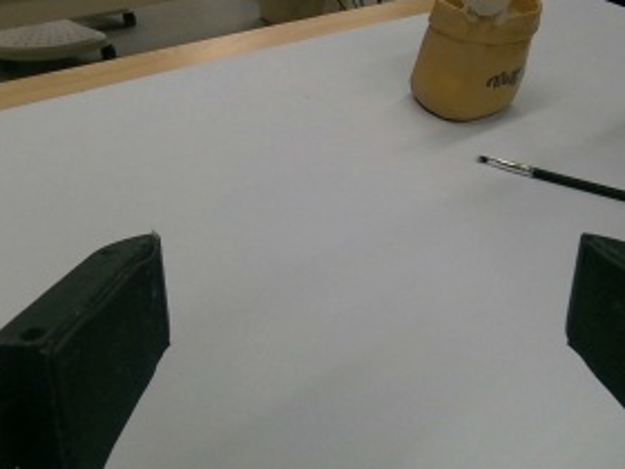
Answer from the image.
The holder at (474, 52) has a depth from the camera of 33 centimeters.
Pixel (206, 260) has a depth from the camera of 26 centimeters.
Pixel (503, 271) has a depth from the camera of 26 centimeters.
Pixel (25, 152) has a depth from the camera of 33 centimeters.
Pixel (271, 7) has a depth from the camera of 208 centimeters.
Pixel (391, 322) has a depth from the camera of 23 centimeters.
